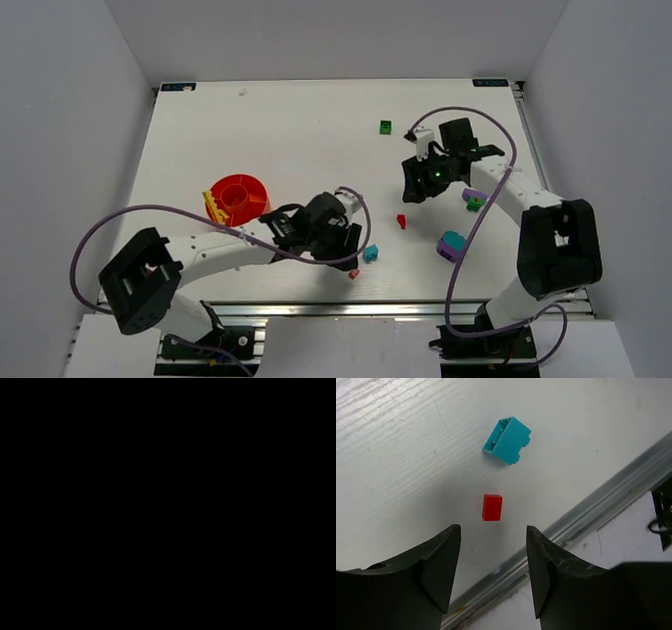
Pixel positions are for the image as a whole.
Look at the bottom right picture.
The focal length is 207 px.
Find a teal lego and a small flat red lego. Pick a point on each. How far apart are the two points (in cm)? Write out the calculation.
Teal lego: at (506, 440), depth ≈ 15.7 cm
Small flat red lego: at (492, 508), depth ≈ 19.7 cm
Gap across the image ≈ 5.3 cm
Depth gap = 19.7 - 15.7 = 4.0 cm
Total distance = √(gap across the image² + depth gap²) = √(5.3² + 4.0²) = 6.6 cm
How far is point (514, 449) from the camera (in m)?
0.161
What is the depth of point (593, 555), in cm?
26.8
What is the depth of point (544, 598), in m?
0.084
